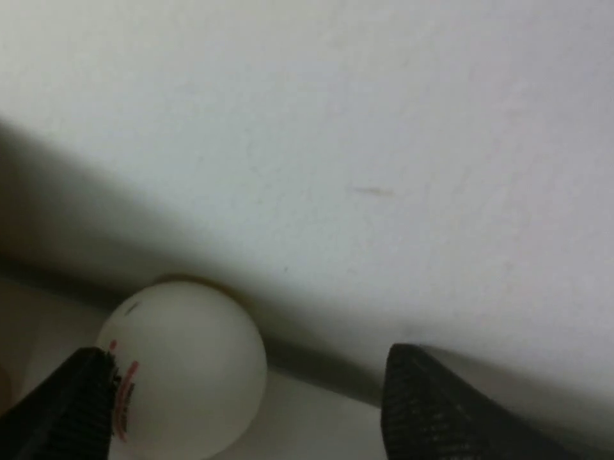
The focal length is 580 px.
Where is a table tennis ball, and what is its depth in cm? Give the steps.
Location: (179, 336)
Edge pixels: (118, 383), (264, 356)
Size in pixels = sqrt((264 - 118)^2 + (383 - 356)^2) = 148 px
Actual size: about 3.0 cm
Distance = focal length * actual size / size in pixels = 580 * 3.0 / 148 = 11.8 cm
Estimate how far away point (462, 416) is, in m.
0.09
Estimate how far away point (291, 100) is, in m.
0.08
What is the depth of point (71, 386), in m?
0.10
